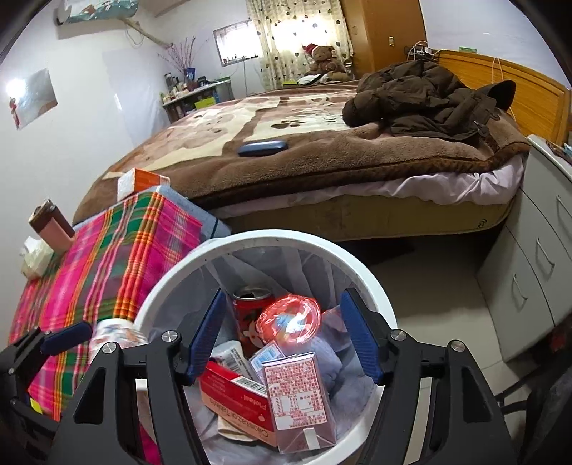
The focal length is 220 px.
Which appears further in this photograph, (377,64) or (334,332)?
(377,64)

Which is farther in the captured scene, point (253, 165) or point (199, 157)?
point (199, 157)

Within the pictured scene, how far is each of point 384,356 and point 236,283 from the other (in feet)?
0.70

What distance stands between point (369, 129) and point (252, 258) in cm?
52.4

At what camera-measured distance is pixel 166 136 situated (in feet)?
3.44

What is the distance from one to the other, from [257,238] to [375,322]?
0.551 ft

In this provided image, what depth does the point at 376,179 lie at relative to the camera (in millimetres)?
442

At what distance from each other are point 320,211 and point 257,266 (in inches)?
11.44

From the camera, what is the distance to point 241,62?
1915 mm

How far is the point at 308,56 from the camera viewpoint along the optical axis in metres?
1.77

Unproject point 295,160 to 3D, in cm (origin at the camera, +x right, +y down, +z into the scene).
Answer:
(3.4, -17.3, 46.8)

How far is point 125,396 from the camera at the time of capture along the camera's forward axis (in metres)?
0.05

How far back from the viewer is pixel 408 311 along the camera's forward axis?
1.967ft

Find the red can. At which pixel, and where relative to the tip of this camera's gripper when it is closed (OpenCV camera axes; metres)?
[250,315], offset (-0.033, 0.048, 0.102)

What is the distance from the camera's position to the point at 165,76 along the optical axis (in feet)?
6.03

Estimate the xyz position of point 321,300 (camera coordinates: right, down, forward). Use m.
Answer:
(0.049, 0.073, 0.251)

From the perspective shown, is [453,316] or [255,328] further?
[453,316]

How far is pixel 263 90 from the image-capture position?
2.13 m
